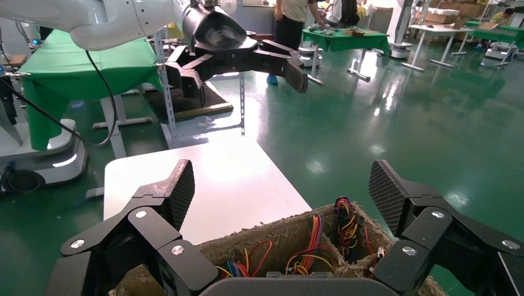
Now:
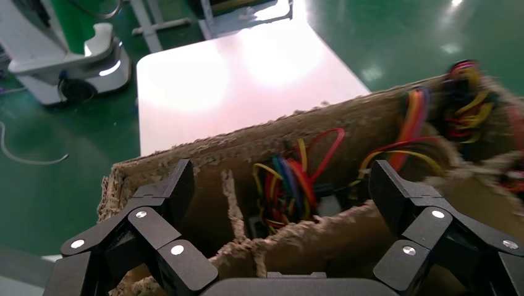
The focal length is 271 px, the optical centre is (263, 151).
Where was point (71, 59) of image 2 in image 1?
[25, 151]
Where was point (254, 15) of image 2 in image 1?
[212, 122]
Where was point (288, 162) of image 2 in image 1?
[237, 264]
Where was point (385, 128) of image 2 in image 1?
[301, 238]
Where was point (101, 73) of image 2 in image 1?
[53, 165]
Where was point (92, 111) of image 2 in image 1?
[34, 203]
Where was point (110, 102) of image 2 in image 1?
[58, 193]
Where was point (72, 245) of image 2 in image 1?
on the gripper
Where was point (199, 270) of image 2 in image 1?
on the gripper
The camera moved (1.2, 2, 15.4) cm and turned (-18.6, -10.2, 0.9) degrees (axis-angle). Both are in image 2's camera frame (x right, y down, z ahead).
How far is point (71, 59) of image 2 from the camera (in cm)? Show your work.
Same point in image 1: (25, 151)
Lens distortion: small
Corrected for the turn = (25, 151) rotated by (18.6, 10.2, -0.9) degrees = (90, 69)
Parallax in x = 90 - 71 = 19 px
Pixels from centre = 90 - 263 = -173 px
Depth = (focal length * move right - pixels from centre * move ahead) / parallax = (271 * 1.2 - (-173) * 15.4) / 19 = (325.2 - (-2664.2)) / 19 = 2989.4 / 19 = 157.3 cm
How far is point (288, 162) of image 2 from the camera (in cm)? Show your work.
Same point in image 1: (237, 264)
Lens distortion: small
Corrected for the turn = (237, 264) rotated by (18.6, 10.2, -0.9) degrees = (287, 170)
Parallax in y = 170 - 162 = 8 px, too small to triangulate
Depth: about 25.9 cm
